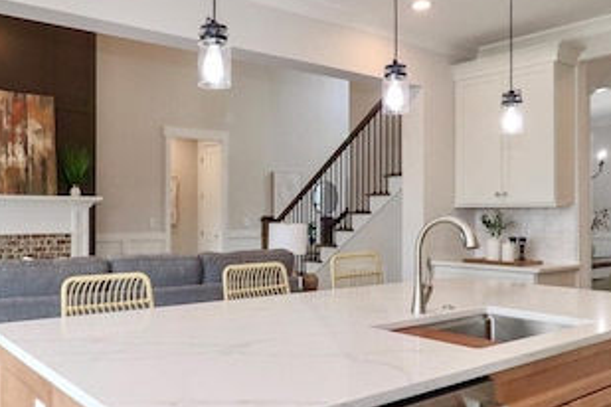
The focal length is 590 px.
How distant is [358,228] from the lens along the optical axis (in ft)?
20.4

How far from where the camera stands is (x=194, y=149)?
29.7 ft

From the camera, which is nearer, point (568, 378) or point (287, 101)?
point (568, 378)

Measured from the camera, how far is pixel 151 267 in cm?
367

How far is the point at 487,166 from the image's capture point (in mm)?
5152

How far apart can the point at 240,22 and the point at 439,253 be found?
106 inches

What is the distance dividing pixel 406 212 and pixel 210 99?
13.1 feet

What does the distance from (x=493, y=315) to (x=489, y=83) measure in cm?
311

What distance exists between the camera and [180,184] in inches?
356

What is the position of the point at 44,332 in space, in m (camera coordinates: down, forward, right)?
(0.41, 1.76, -0.82)

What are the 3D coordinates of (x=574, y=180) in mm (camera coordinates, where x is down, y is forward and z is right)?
(-174, 4996, 2128)

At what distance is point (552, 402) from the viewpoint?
180cm

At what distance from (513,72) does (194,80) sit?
449 centimetres

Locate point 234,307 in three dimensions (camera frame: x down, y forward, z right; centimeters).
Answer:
(42, 235, -30)

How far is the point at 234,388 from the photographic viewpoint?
1.27 m

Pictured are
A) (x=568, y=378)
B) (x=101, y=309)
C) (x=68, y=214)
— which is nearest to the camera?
(x=568, y=378)

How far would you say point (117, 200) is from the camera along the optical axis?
7.26 m

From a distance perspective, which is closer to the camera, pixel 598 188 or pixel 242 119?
pixel 242 119

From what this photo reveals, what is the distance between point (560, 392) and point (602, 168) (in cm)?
902

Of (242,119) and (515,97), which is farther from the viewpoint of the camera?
(242,119)

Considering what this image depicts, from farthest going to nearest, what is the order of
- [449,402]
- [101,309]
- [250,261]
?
[250,261] > [101,309] > [449,402]

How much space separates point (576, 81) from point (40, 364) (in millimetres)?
4792

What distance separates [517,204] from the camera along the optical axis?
4.97m
